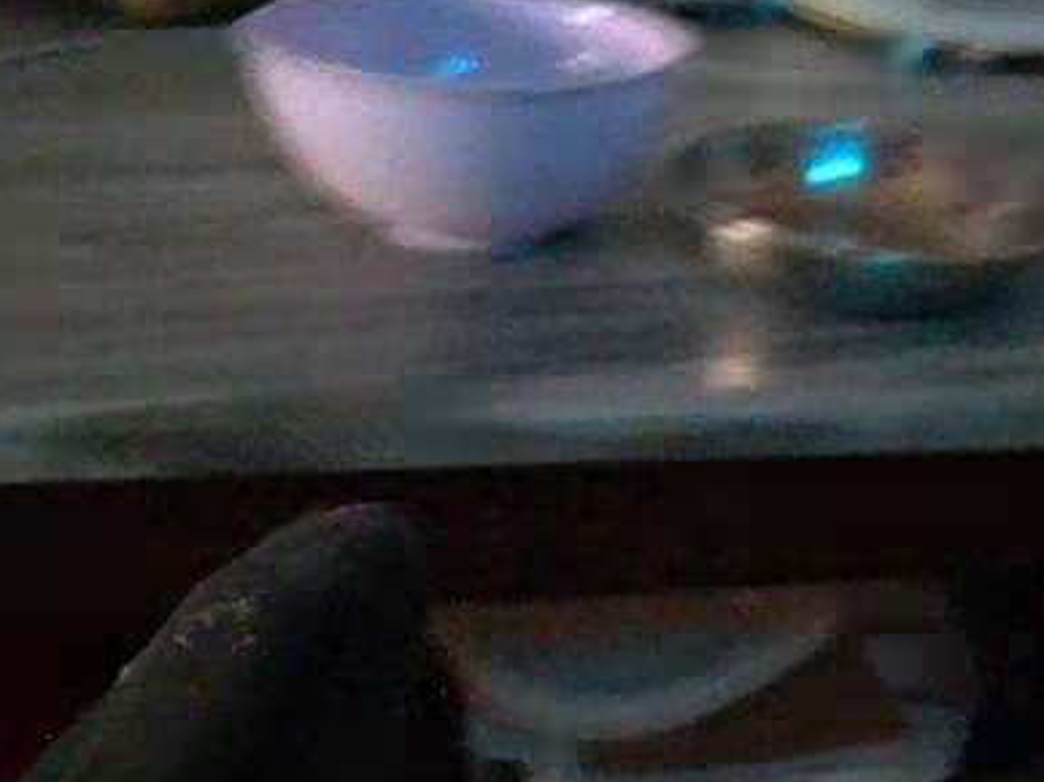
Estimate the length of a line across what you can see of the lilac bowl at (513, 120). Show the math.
Actual size ≈ 12.4 cm
Opposite edges: (259, 109), (668, 128)
Size in the image = sqrt((668 - 259)^2 + (128 - 109)^2) = 409 px
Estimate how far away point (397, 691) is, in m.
0.091
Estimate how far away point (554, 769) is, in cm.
74.3
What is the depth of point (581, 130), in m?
0.318
